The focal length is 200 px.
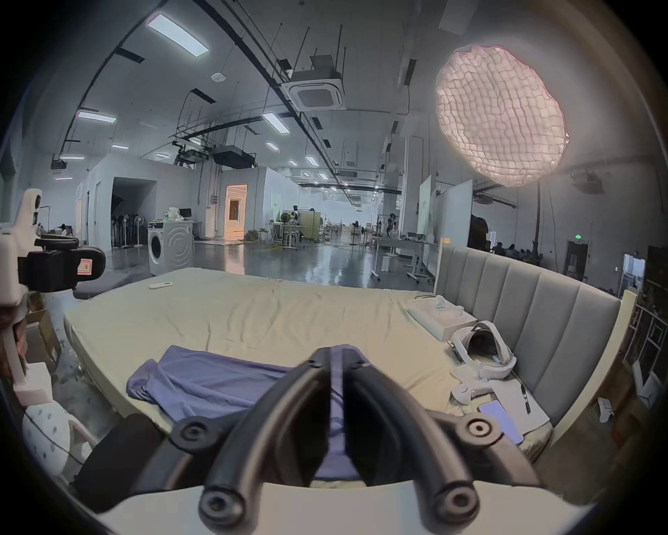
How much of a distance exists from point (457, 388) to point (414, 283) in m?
3.196

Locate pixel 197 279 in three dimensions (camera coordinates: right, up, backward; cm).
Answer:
(-92.1, -7.6, -113.5)

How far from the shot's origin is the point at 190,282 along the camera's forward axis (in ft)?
3.462

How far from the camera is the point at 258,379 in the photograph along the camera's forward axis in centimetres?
42.8

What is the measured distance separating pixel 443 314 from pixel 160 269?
333.7cm

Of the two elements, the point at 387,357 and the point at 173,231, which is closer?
the point at 387,357

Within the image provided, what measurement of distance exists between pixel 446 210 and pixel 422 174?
2.836 metres

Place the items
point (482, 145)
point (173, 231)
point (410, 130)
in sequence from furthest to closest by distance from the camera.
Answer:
point (410, 130)
point (173, 231)
point (482, 145)

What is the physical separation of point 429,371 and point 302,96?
13.723ft

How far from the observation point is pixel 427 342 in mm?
662

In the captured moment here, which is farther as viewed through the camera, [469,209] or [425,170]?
[425,170]

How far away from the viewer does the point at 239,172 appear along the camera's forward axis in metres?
6.374

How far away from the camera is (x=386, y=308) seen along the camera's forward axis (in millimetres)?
961

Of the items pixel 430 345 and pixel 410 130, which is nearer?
pixel 430 345

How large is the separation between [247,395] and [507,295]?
0.876 m

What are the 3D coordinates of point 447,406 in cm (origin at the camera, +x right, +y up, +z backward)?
(28.6, -34.8, -36.3)

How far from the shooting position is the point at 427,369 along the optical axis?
0.515m

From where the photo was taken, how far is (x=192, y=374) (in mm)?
379

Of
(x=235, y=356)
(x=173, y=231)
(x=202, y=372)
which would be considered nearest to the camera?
(x=202, y=372)

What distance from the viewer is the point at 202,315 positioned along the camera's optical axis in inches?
27.54

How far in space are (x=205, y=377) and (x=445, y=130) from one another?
168.8cm

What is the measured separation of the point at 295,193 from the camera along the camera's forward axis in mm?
6879

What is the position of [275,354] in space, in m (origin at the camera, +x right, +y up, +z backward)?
(-0.181, -0.264, -0.554)
